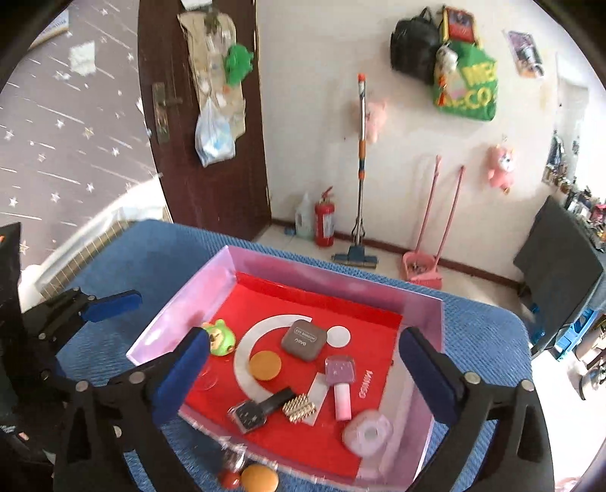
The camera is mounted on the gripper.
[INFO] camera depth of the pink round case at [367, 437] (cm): 17.3
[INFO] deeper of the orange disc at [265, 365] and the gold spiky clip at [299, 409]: orange disc
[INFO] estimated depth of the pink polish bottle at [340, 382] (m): 0.227
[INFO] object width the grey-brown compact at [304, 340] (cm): 4.7
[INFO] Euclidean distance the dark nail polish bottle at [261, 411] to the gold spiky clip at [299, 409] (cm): 3.9
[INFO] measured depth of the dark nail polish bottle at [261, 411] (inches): 8.0
